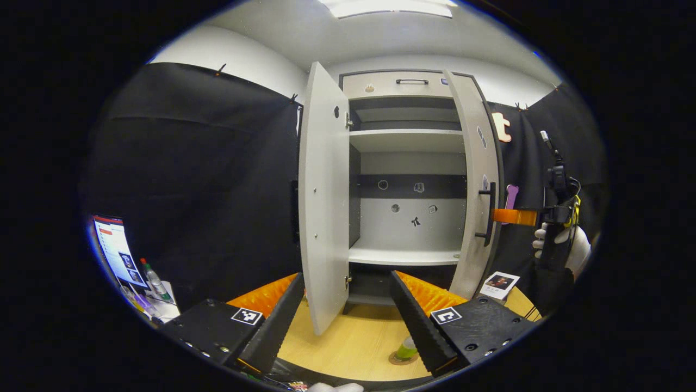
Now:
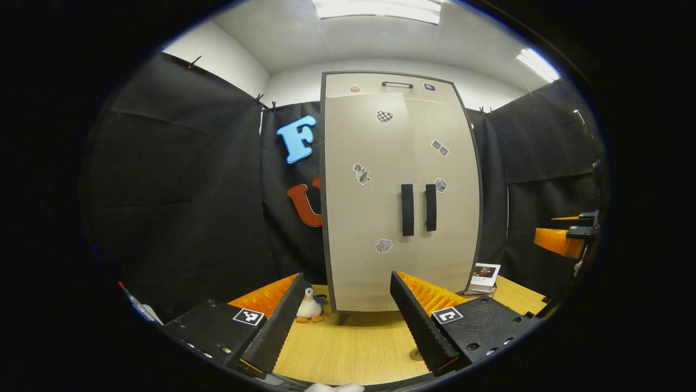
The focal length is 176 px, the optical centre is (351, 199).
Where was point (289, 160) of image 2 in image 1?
hidden
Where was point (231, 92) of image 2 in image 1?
[264, 94]
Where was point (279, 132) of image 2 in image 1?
hidden
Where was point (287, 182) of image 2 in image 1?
hidden
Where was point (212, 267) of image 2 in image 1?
[243, 250]
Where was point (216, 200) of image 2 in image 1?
[253, 191]
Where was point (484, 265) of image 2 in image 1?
[504, 275]
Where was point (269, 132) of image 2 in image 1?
hidden
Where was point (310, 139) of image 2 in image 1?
hidden
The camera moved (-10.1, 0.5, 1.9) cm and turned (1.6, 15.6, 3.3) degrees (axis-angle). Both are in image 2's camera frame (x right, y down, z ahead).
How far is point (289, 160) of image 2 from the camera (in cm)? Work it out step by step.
Match in image 1: hidden, so can't triangulate
Depth by eye ≈ 105.2 cm
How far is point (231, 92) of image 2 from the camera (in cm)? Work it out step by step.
Match in image 1: (264, 94)
Lens distortion: too large to triangulate
Depth by eye ≈ 64.0 cm
